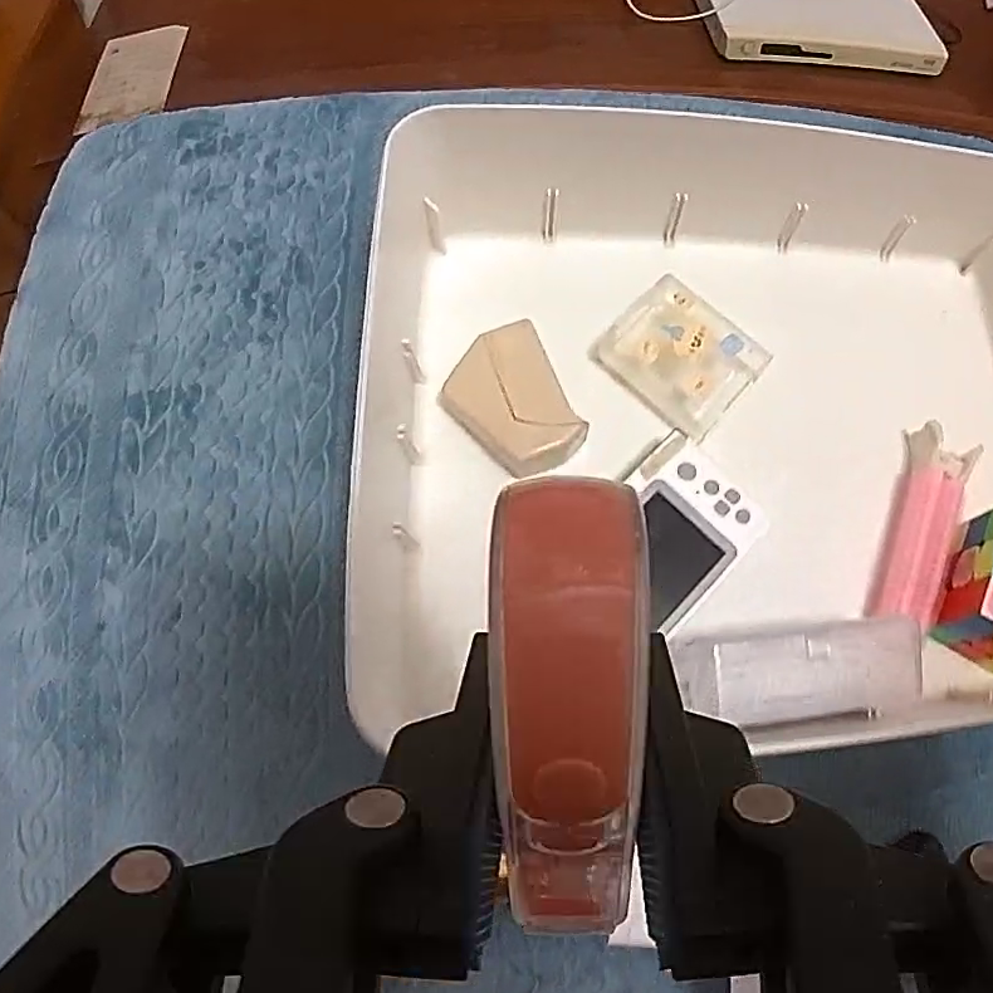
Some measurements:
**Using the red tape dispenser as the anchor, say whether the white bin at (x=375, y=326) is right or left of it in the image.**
left

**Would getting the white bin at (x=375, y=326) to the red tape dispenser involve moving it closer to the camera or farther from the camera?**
closer

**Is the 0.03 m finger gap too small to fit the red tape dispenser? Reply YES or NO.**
NO

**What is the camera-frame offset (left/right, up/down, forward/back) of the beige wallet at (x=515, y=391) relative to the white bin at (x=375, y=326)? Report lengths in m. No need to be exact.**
0.04 m right / 0.02 m down / 0.05 m forward

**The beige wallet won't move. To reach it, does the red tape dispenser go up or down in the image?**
up

